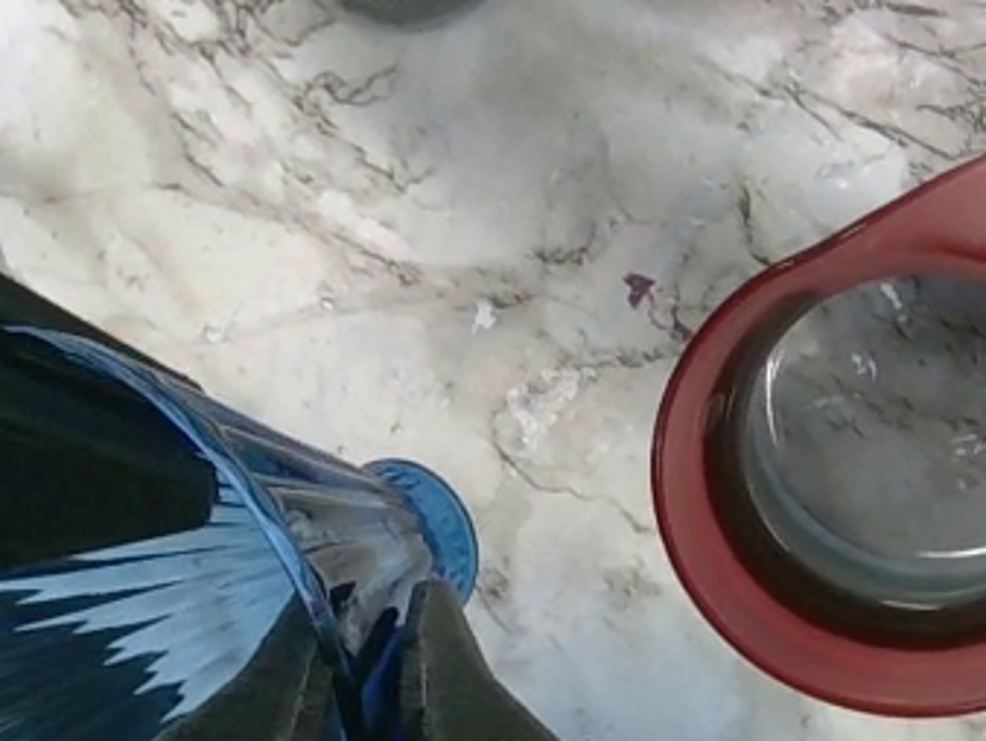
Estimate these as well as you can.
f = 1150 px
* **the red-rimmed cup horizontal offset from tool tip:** 5.1 inches to the right.
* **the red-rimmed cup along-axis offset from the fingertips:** 4.0 inches.
